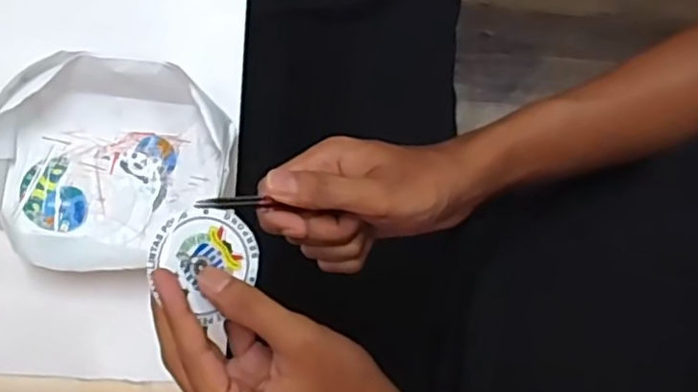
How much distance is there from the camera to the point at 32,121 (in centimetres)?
51.8

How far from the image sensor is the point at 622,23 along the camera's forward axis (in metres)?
1.67

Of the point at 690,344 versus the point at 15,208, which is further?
the point at 15,208

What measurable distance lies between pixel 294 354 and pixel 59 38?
1.150 feet

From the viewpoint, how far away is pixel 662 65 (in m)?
0.44

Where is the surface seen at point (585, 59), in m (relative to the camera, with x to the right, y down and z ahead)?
(0.548, -0.325, 1.647)

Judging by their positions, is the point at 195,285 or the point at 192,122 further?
the point at 192,122

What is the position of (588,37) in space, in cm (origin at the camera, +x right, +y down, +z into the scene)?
(56.1, -37.9, 166.3)

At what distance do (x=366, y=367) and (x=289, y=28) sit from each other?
1.401ft

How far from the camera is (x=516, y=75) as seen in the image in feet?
5.27

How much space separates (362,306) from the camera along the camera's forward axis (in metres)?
0.75

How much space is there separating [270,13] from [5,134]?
29.5 centimetres

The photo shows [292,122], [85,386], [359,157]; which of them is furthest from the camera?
[292,122]

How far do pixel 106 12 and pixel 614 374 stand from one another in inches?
18.27

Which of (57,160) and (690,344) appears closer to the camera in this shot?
(690,344)

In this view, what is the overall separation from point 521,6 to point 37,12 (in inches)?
52.90

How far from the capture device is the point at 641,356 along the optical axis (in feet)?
1.46

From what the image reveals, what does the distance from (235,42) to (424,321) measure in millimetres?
369

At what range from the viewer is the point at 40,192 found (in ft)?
1.69

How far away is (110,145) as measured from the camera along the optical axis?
52.7cm

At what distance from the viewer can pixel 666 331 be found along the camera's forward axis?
44.7cm

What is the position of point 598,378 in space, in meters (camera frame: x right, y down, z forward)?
(0.149, 0.110, 0.444)

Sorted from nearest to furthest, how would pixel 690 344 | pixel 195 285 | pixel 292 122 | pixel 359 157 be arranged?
pixel 195 285 < pixel 359 157 < pixel 690 344 < pixel 292 122
